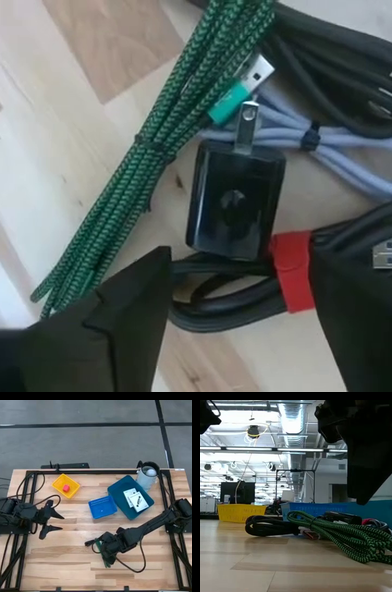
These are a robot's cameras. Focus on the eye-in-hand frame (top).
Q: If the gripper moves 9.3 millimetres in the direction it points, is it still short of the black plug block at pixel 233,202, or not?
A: Yes
